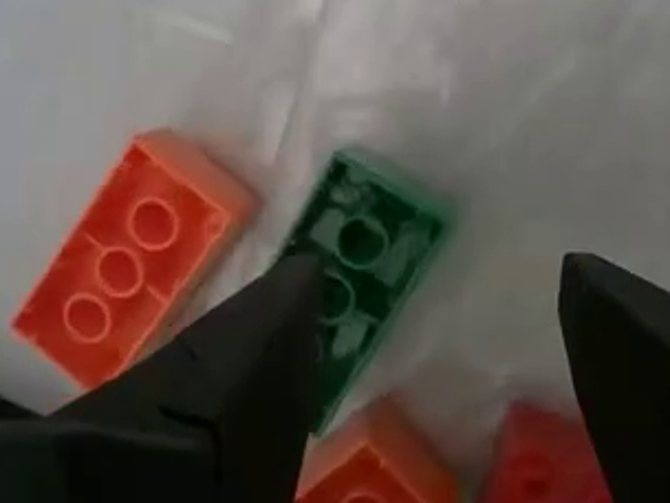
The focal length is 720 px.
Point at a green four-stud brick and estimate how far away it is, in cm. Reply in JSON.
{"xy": [360, 259], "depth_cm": 16.8}
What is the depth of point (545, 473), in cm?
17.0
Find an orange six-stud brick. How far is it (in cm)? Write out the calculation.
Pixel: (131, 259)
Endpoints: (55, 362), (209, 155)
Apparent size = √((209 - 55)² + (362 - 155)²) = 258 px
Actual size ≈ 6.9 cm
Distance from the camera = focal length × actual size / apparent size = 720 × 6.9 / 258 = 19.3 cm
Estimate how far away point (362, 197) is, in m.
0.17
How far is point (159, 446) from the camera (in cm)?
5.4
